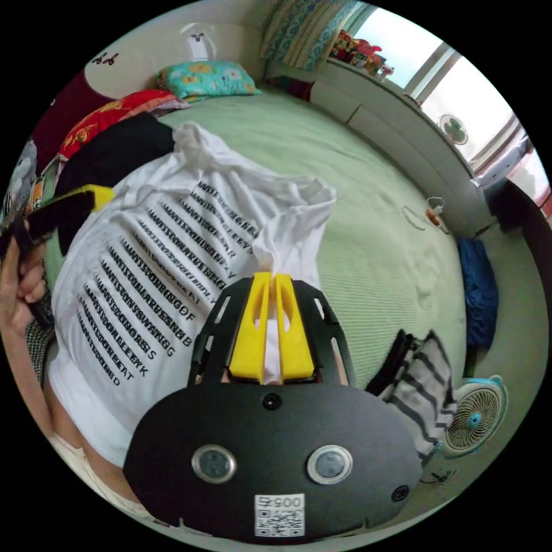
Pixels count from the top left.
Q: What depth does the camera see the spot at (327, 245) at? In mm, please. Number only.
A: 268
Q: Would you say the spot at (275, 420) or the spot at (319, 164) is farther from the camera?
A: spot at (319, 164)
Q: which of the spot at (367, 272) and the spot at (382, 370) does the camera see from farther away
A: spot at (367, 272)
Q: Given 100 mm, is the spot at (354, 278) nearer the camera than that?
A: Nope.
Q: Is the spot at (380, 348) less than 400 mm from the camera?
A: Yep.
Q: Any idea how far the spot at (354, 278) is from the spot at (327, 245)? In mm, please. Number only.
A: 74
